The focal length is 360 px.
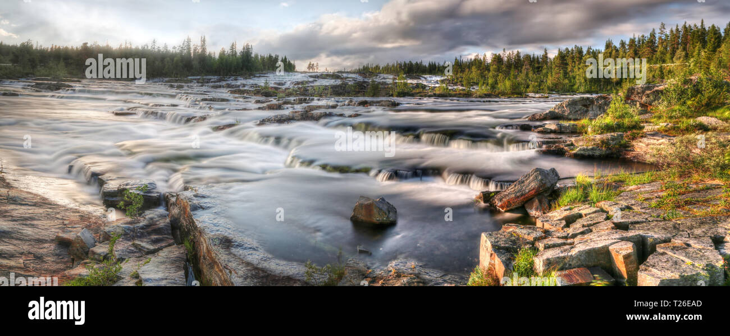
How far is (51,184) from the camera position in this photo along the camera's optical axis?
35.4ft

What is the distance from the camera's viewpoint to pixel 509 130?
18859 millimetres

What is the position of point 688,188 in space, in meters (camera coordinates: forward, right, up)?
(7.15, 6.38, -0.40)

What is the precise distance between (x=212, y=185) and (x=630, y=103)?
65.6ft

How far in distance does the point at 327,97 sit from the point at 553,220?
38683 mm

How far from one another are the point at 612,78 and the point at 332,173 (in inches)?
3078

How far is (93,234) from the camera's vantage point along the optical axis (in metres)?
7.00

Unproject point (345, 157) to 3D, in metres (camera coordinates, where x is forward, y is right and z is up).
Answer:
(14.77, -0.79, 0.41)

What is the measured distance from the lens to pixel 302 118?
24.3 m

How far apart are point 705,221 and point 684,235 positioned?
814mm

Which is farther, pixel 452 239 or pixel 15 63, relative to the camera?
pixel 15 63

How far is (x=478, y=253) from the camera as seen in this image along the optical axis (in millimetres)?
7223

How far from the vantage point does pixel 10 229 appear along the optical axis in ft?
21.6

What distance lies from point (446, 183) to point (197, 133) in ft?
50.3

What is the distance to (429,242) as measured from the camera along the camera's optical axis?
7762 mm

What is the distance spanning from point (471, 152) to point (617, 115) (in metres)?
6.71

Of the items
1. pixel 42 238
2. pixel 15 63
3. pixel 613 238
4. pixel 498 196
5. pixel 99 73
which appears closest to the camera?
pixel 613 238

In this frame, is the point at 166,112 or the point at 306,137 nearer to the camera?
the point at 306,137

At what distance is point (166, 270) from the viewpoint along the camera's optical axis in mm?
5758

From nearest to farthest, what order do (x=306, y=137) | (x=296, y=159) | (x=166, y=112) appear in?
1. (x=296, y=159)
2. (x=306, y=137)
3. (x=166, y=112)

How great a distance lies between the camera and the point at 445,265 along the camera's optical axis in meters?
6.70

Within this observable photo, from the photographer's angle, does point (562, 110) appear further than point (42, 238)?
Yes
